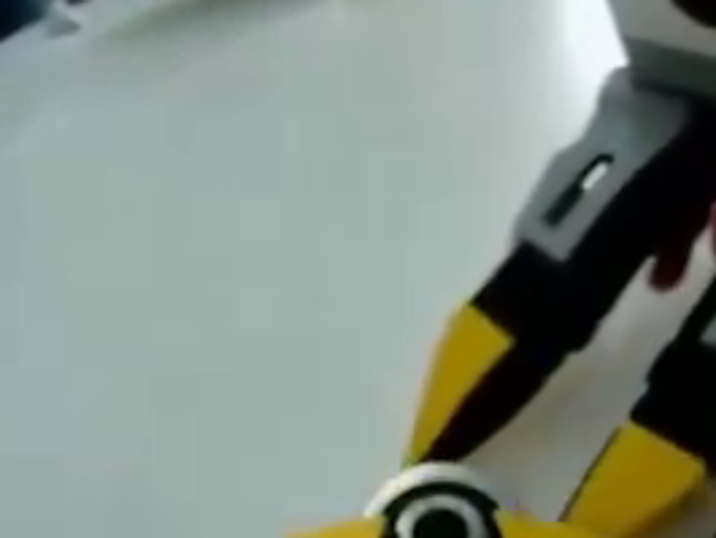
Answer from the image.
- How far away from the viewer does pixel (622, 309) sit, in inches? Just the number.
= 7.6
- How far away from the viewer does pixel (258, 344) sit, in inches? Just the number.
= 8.1
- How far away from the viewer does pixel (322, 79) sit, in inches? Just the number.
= 15.9
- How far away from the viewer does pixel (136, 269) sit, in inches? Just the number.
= 9.9
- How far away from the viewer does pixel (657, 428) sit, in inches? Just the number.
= 4.2
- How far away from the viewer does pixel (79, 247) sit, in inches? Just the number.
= 10.7
